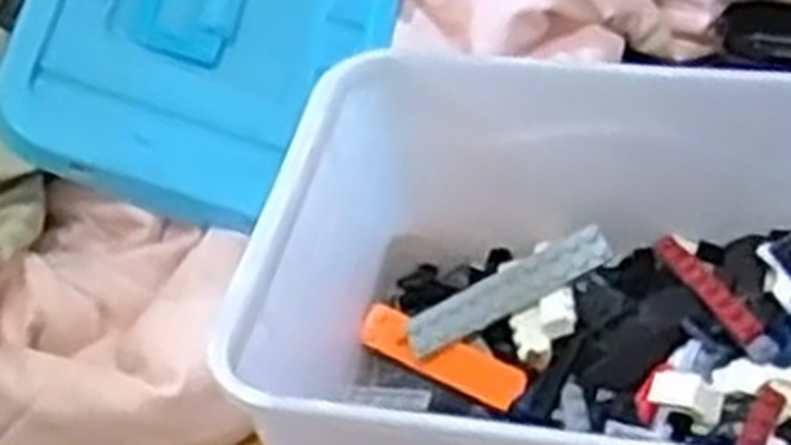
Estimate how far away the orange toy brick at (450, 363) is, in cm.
49.3
